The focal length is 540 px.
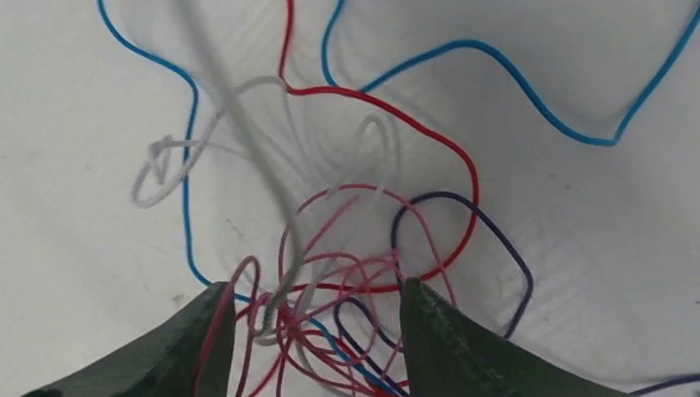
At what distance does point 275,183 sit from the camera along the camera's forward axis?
0.182 metres

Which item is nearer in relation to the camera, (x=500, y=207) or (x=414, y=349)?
(x=414, y=349)

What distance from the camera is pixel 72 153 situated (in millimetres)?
191

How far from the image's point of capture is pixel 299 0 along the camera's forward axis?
172 millimetres

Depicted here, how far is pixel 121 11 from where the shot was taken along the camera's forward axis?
181 mm

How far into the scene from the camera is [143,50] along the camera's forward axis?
0.596ft

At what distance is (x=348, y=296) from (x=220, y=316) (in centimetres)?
7.5

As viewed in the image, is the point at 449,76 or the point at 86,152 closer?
the point at 449,76

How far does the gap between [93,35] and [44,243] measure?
0.266 ft

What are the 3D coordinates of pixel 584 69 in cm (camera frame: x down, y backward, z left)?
(-3.8, -16.3, -6.9)

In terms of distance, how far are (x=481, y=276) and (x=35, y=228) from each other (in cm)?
16.7

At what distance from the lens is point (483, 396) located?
0.071 metres

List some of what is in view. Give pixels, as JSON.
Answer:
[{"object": "dark purple-black cable", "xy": [515, 261]}, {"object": "red cable", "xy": [391, 110]}, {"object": "long blue cable", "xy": [536, 100]}, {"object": "white cable", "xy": [234, 108]}]

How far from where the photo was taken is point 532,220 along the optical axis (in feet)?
0.562

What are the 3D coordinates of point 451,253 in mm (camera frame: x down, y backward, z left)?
(18, -176, -33)

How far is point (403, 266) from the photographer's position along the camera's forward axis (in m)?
0.179

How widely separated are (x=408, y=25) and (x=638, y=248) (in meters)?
0.099

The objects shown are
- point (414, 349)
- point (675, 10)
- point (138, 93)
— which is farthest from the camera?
point (138, 93)
